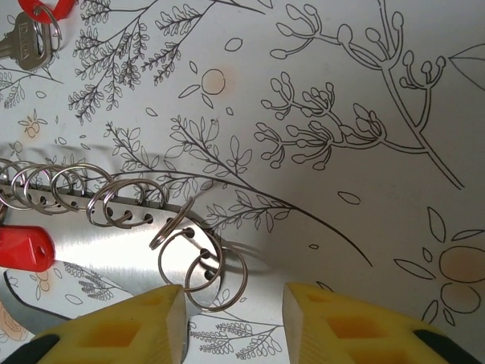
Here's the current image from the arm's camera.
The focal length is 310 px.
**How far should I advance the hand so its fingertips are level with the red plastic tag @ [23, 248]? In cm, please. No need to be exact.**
5

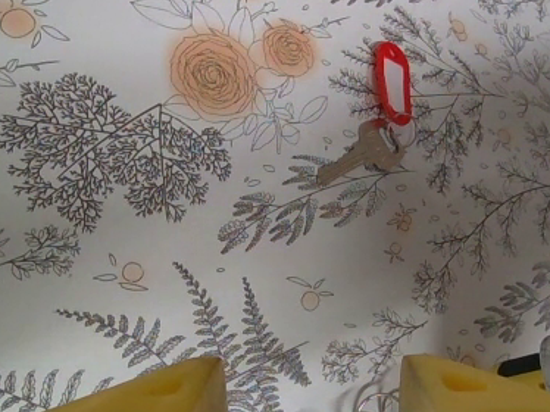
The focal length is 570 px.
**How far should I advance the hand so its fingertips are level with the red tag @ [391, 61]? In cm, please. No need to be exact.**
22

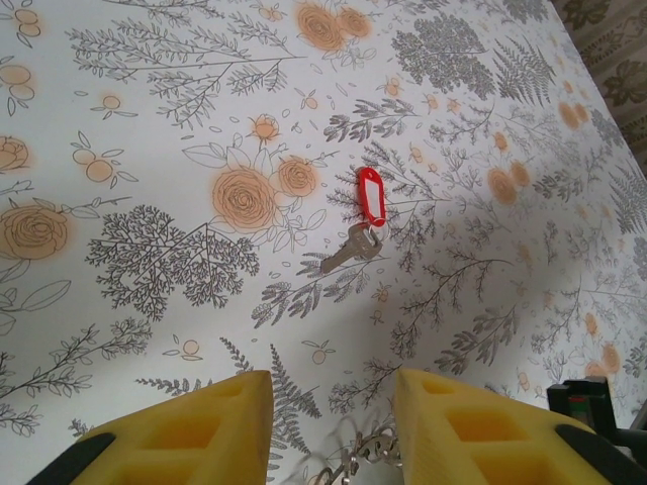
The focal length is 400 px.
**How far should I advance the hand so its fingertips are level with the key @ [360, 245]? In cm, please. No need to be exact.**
17

